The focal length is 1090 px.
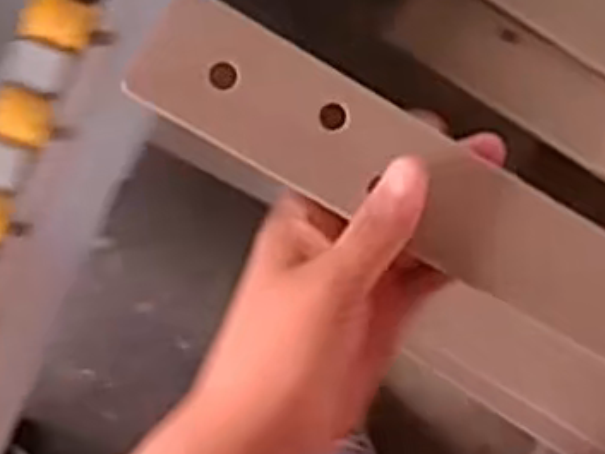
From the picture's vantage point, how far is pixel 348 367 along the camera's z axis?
44.8 cm

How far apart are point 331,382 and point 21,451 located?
1.174 meters

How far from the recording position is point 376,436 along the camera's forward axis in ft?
4.764

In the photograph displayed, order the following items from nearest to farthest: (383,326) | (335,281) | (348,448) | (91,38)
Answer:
(335,281), (383,326), (91,38), (348,448)

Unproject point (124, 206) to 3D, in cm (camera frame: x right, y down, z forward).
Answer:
(-24.1, -2.8, 153.2)

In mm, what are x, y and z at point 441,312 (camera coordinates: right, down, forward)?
(81, 50, 637)

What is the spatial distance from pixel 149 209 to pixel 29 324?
93.0cm

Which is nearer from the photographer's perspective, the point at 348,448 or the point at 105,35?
the point at 105,35

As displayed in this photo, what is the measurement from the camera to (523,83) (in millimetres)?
660

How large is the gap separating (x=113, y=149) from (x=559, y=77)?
26.6cm

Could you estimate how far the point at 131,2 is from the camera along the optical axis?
55.7 cm

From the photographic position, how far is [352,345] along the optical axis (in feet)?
1.452

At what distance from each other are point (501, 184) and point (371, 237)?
61 mm

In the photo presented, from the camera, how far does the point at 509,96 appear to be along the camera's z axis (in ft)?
2.170

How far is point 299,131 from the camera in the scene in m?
0.452

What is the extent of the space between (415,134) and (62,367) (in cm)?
116.5

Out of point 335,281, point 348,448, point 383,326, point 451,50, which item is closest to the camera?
point 335,281

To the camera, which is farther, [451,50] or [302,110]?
[451,50]

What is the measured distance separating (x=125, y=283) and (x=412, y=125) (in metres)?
1.139

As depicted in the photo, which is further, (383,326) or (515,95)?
(515,95)

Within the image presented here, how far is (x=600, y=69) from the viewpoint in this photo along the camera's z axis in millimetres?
648

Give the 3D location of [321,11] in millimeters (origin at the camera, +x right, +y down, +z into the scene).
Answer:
(25, -275, 1408)

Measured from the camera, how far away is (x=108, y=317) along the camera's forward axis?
1544mm
